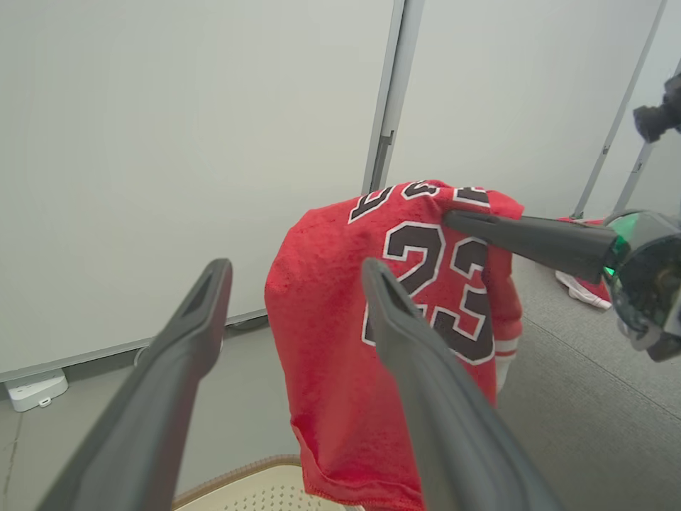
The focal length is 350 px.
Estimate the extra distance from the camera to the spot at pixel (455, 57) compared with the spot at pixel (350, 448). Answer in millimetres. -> 565 mm
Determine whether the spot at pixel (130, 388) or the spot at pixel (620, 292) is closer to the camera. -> The spot at pixel (130, 388)
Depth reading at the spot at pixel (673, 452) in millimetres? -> 350 mm
